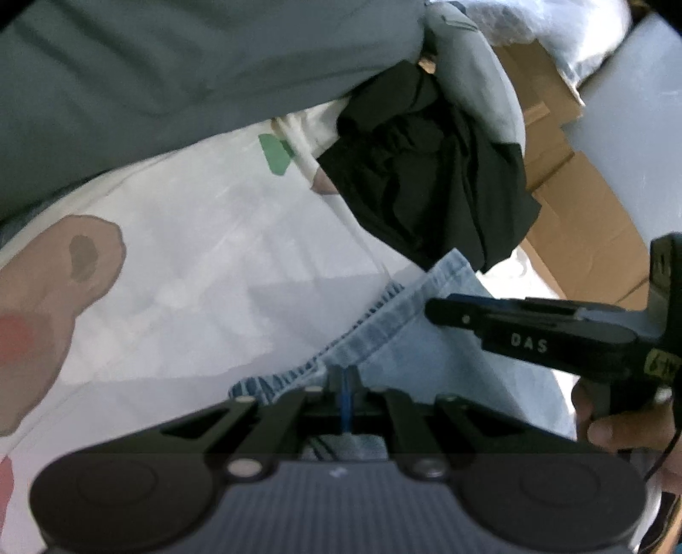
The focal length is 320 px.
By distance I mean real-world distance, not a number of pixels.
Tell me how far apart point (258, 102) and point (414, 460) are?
0.971ft

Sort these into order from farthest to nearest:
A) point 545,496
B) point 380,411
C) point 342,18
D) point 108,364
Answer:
point 342,18, point 108,364, point 380,411, point 545,496

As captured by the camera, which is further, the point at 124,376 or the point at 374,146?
the point at 374,146

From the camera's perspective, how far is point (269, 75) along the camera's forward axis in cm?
23.0

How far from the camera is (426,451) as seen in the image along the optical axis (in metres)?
0.067

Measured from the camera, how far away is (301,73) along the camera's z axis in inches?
9.81

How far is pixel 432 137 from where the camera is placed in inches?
12.23

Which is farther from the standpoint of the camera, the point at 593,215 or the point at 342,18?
the point at 593,215

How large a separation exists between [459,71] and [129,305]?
39.7 centimetres

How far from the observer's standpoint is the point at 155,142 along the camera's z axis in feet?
0.671

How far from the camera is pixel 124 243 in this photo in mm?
184

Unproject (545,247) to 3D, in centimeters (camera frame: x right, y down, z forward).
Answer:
(46.5, -9.4, 60.1)

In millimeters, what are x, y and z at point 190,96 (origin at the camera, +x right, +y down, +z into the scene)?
(-118, -152, 194)

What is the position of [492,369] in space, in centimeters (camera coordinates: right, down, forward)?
(11.3, 5.9, 21.0)

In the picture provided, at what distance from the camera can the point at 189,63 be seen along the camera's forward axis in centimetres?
17.1

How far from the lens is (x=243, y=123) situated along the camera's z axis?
0.261 metres

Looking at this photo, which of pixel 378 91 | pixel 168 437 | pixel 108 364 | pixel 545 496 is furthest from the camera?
pixel 378 91

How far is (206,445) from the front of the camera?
68 mm

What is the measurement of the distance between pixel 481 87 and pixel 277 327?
1.105 ft

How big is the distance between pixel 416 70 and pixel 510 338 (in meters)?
0.316

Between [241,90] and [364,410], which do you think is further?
[241,90]

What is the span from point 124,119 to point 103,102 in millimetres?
24

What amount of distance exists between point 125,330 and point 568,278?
0.774 m
